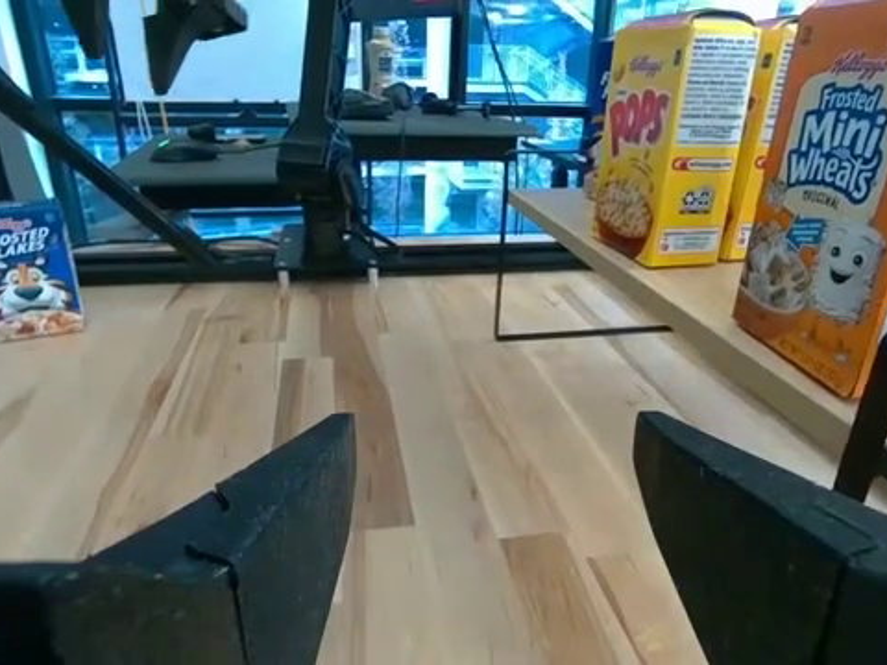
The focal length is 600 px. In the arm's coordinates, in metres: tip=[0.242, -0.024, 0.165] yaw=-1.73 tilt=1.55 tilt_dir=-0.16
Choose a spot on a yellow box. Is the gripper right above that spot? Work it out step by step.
Yellow box: pixel (682, 61)
Spot straight below the gripper: below the image
Error right in the image ≈ 0.100 m
Error up in the image ≈ 0.219 m
Image right, in the arm's axes = (cos(yaw), sin(yaw)) = (cos(-1.73), sin(-1.73)) = (-0.159, -0.987)
Image up, in the arm's axes = (-sin(yaw), cos(yaw)) = (0.987, -0.159)
Move = error right * image right + error up * image up = 0.100 * (-0.159, -0.987) + 0.219 * (0.987, -0.159) = (0.200, -0.134) m
New position = tip + move = (0.242, -0.024) + (0.200, -0.134) = (0.442, -0.158) m
Length of the move = sqrt(0.200^2 + (-0.134)^2) = 0.241 m
Lined up (within 0.02 m)? 0.241 >= 0.02, so no
